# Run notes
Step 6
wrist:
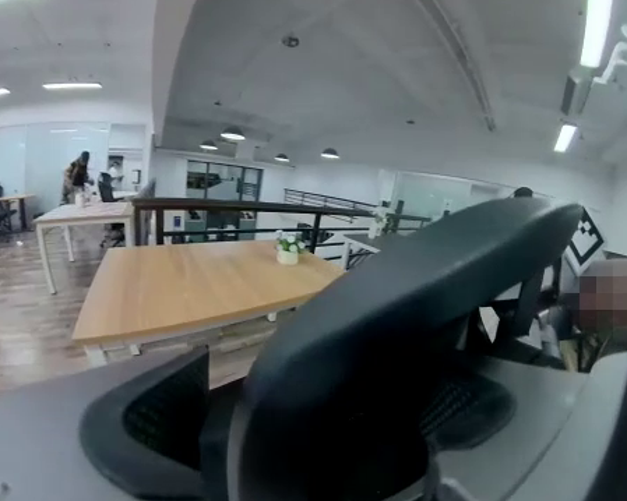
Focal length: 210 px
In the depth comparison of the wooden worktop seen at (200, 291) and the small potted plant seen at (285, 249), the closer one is the wooden worktop.
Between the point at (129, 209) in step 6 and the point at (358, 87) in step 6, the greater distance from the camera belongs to the point at (358, 87) in step 6.
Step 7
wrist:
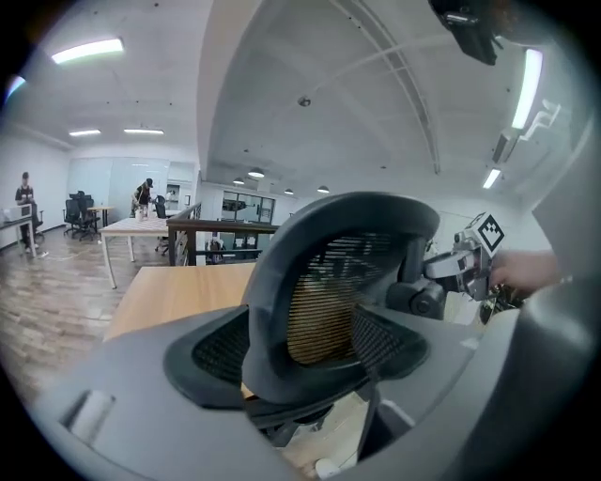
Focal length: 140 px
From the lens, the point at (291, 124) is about 3.19 meters away.
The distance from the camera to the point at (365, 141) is 3.41 meters.
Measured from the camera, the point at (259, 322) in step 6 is 1.85 meters away.
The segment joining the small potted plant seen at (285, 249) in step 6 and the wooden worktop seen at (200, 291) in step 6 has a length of 0.52 meters.
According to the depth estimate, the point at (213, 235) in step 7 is 8.09 meters from the camera.
